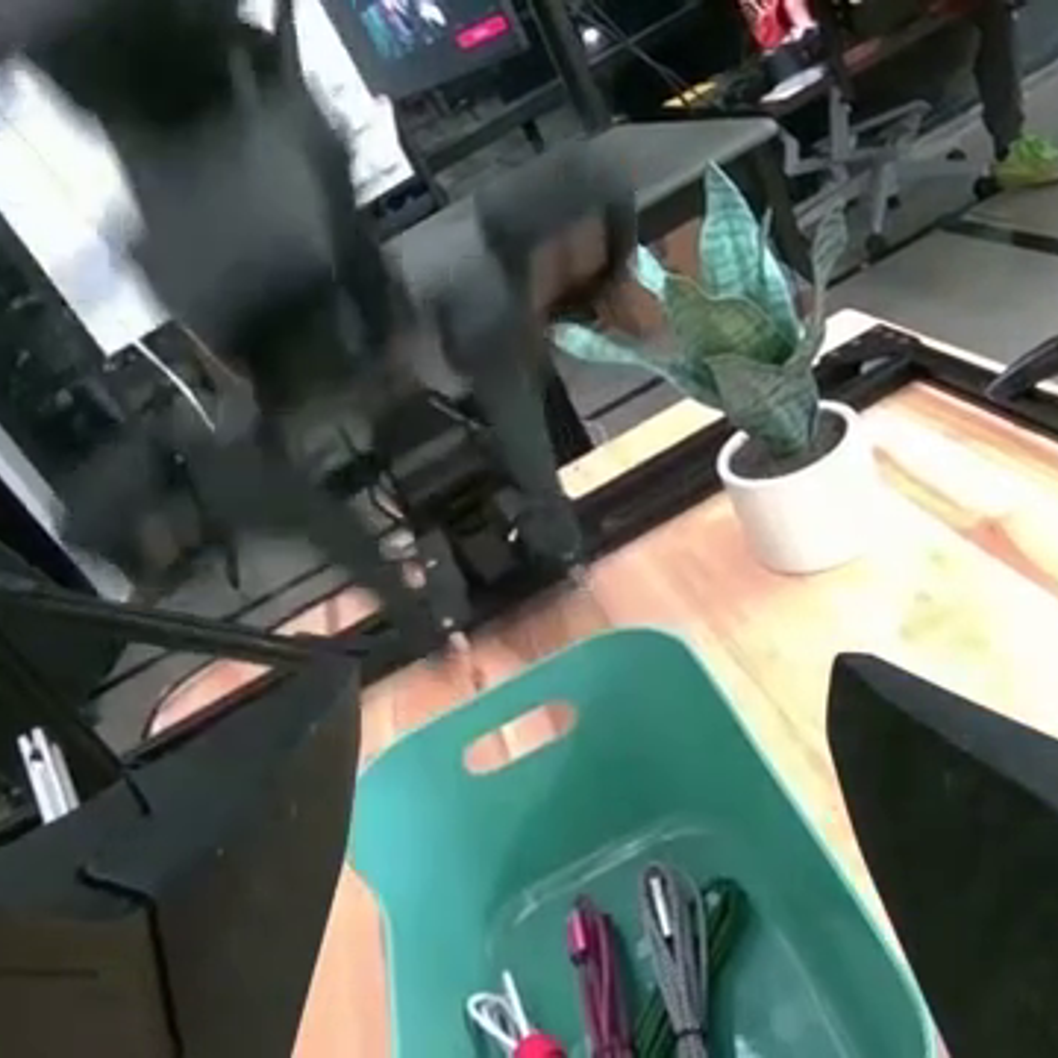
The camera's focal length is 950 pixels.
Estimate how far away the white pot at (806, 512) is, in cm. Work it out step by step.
Physical size ≈ 8.9 cm
Edges: (737, 517), (873, 469)
Apparent size = √((873 − 737)² + (517 − 469)²) = 144 px
Distance = focal length × physical size / apparent size = 950 × 8.9 / 144 = 58.7 cm
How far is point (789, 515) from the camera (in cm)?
60.1
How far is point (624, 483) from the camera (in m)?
0.806
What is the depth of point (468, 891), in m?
0.482
